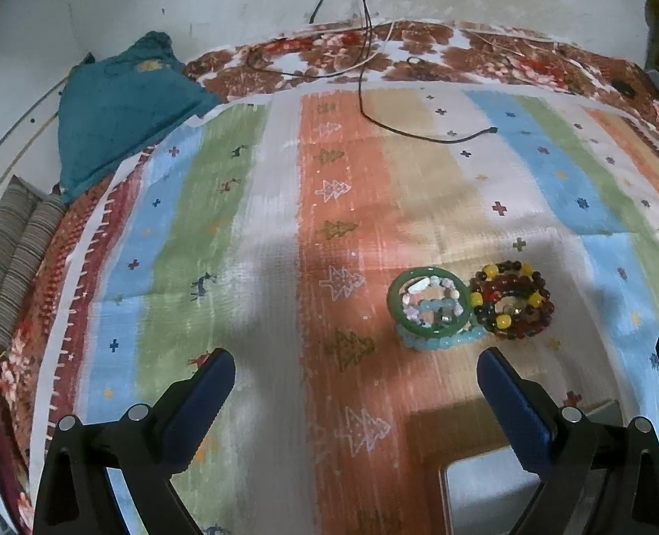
- How much more remote from the camera is the spot at [221, 228] than the spot at [434, 485], in centimetres? Roughly is fine. Use a full sentence.
- Depth-wise, the spot at [221, 228] exceeds the spot at [434, 485] by 17 centimetres.
- What's the as-the-crow-flies distance from the spot at [418, 384] to the spot at [345, 123], in centimetres? Roughly is fine. Use a full sentence.
- The spot at [418, 384] and the spot at [345, 123] sit about 38 centimetres from each other.
- Which is farther from the spot the photo was taken from, the spot at [345, 123] or the spot at [339, 339]? Use a full sentence.
- As for the spot at [345, 123] and the spot at [339, 339], the farther away is the spot at [345, 123].
